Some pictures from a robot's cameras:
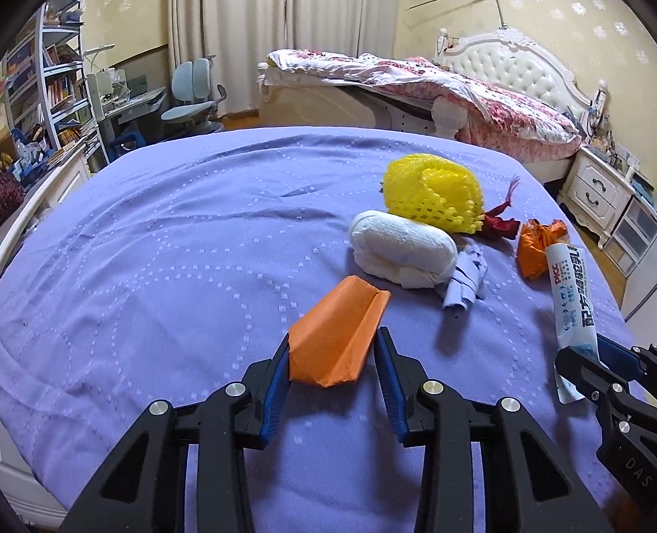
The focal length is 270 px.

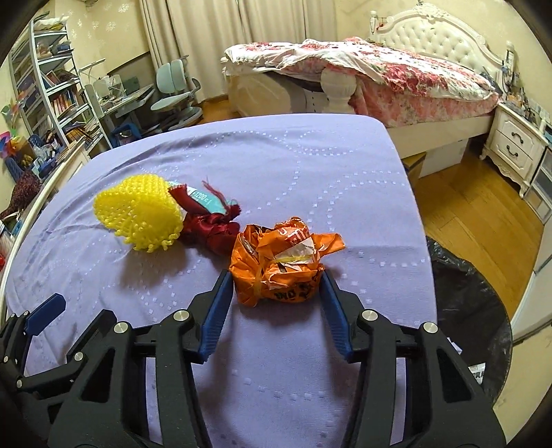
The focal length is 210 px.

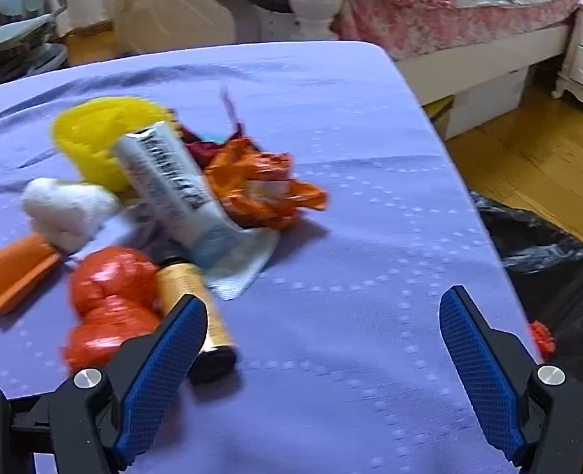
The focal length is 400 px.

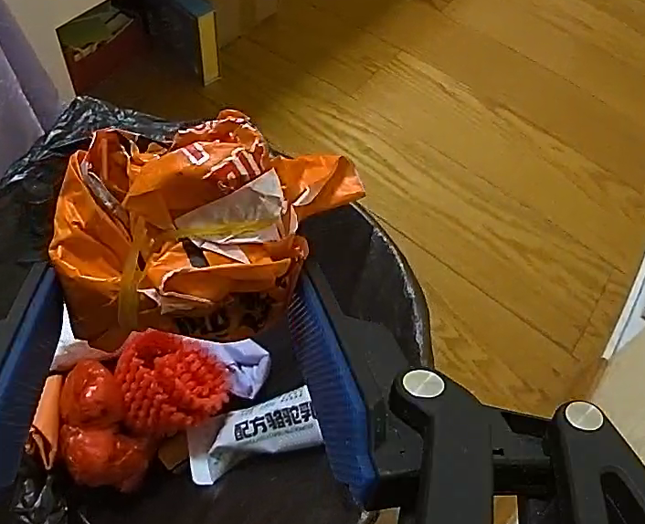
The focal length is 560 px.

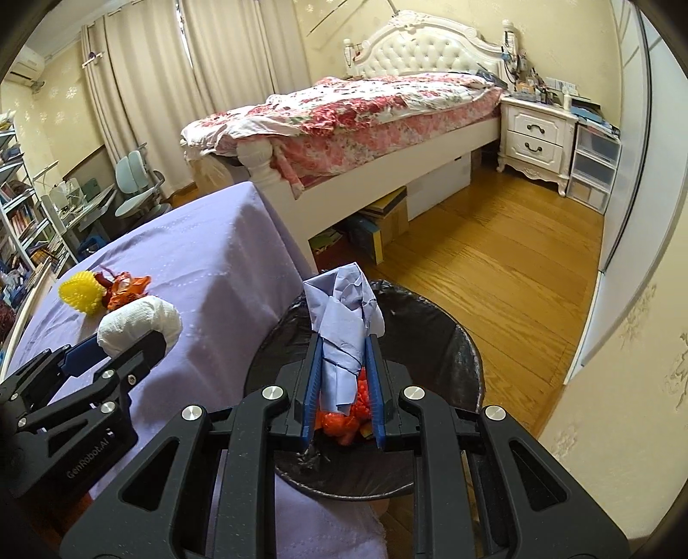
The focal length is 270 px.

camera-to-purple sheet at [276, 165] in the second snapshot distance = 9 inches
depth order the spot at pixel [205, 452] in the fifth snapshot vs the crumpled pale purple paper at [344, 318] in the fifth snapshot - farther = the crumpled pale purple paper at [344, 318] in the fifth snapshot
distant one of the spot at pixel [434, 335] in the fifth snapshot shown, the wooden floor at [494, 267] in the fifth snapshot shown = the wooden floor at [494, 267] in the fifth snapshot shown
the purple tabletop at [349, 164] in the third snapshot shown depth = 10 inches
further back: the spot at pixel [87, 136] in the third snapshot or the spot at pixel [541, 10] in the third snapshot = the spot at pixel [541, 10] in the third snapshot
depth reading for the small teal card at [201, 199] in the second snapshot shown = 7 inches
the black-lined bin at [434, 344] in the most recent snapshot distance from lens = 12 inches
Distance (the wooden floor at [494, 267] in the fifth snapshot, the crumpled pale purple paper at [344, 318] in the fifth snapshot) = 41 inches
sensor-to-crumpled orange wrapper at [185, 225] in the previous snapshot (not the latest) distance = 4 inches
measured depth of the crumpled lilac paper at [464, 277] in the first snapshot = 5 inches
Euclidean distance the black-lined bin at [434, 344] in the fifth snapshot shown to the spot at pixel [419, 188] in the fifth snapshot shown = 40 inches
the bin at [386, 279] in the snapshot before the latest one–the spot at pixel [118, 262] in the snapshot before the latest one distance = 8 inches
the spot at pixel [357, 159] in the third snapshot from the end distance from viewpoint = 10 inches
